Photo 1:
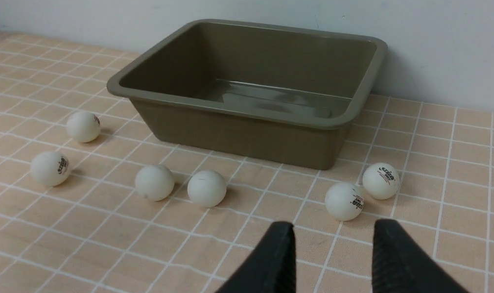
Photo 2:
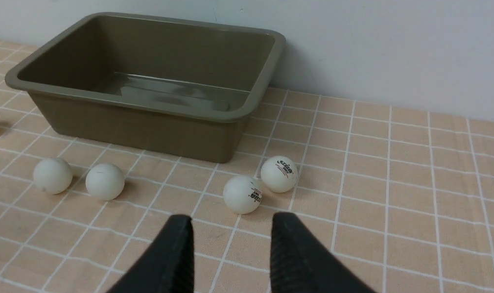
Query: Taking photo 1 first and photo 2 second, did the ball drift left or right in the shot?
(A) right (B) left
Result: B
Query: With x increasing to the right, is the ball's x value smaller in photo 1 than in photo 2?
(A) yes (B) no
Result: B
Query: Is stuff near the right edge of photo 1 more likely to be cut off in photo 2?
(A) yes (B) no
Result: B
